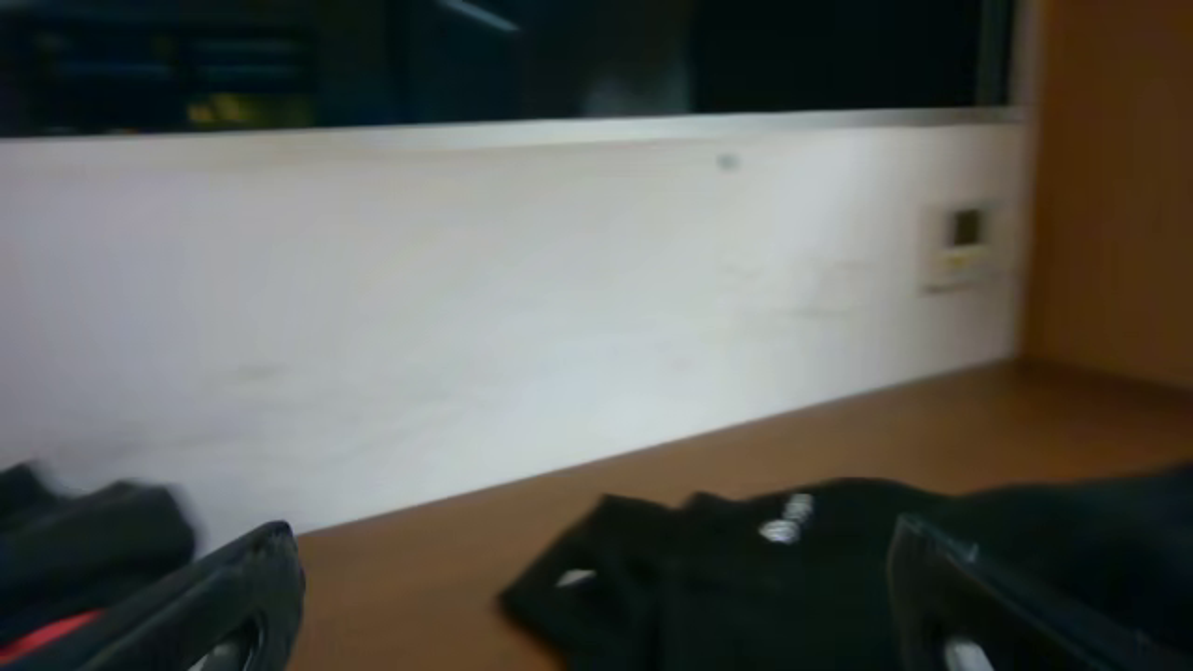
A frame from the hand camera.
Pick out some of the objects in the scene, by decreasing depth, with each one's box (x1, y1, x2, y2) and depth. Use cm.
1. white wall thermostat: [923, 205, 992, 291], 88.9 cm
2. black cloth: [501, 479, 943, 669], 46.5 cm

